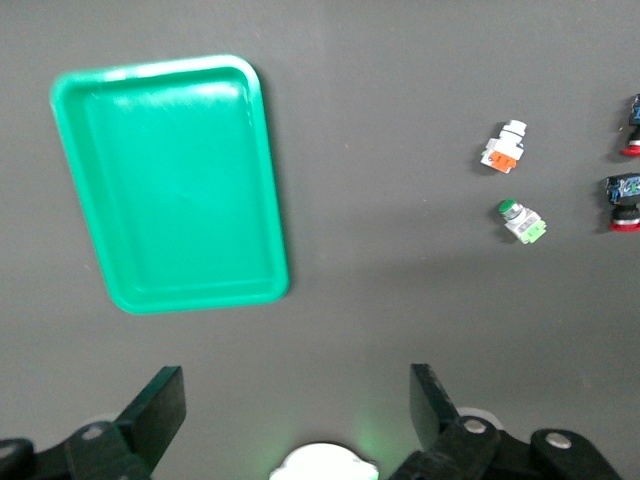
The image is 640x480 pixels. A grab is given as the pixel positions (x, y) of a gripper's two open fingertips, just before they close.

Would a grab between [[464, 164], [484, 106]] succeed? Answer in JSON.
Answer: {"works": false, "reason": "misses"}

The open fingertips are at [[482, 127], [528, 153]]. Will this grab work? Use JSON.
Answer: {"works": true}

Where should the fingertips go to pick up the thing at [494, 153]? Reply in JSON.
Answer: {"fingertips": [[478, 171], [523, 118]]}

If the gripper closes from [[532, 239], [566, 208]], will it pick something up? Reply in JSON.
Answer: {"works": false, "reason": "finger_hits_object"}

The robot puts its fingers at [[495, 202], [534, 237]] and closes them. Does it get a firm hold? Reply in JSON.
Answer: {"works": true}

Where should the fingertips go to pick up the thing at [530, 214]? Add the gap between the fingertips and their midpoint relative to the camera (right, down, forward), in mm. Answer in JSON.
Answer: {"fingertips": [[500, 232], [534, 203]], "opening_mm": 60, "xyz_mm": [274, -37, 543]}

